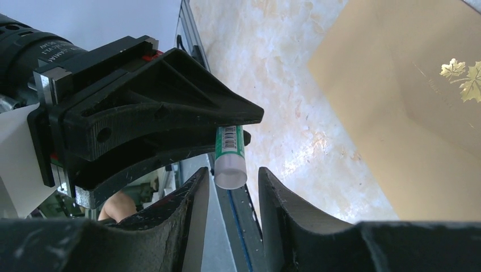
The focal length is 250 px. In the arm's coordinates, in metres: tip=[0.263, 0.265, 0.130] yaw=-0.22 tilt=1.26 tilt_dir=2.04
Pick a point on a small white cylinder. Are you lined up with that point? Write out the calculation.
Small white cylinder: at (229, 165)
Going straight down, the gripper lands at: (234, 171)
Error right in the image ≈ 0.006 m (measured in the arm's xy plane; from this camera angle, the point appears left of the landing spot)
Error up in the image ≈ 0.004 m
Image right, in the arm's axes = (cos(yaw), sin(yaw)) = (cos(-0.22), sin(-0.22)) = (0.976, -0.218)
Image up, in the arm's axes = (-sin(yaw), cos(yaw)) = (0.218, 0.976)
Move = error right * image right + error up * image up = 0.006 * (0.976, -0.218) + 0.004 * (0.218, 0.976) = (0.007, 0.003) m
Target = tip + move = (0.263, 0.265) + (0.007, 0.003) = (0.270, 0.268) m
Distance to move = sqrt(0.007^2 + 0.003^2) = 0.008 m
Lined up (within 0.02 m)? 0.008 < 0.02, so yes
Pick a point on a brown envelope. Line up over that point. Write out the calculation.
Brown envelope: at (395, 63)
Going straight down, the gripper lands at: (234, 171)
Error right in the image ≈ 0.029 m
Error up in the image ≈ 0.072 m
Image right, in the arm's axes = (cos(yaw), sin(yaw)) = (cos(-0.22), sin(-0.22)) = (0.976, -0.218)
Image up, in the arm's axes = (-sin(yaw), cos(yaw)) = (0.218, 0.976)
Move = error right * image right + error up * image up = 0.029 * (0.976, -0.218) + 0.072 * (0.218, 0.976) = (0.044, 0.064) m
Target = tip + move = (0.263, 0.265) + (0.044, 0.064) = (0.307, 0.329) m
Distance to move = sqrt(0.044^2 + 0.064^2) = 0.078 m
Lined up before moving (within 0.02 m)? 0.078 >= 0.02, so no
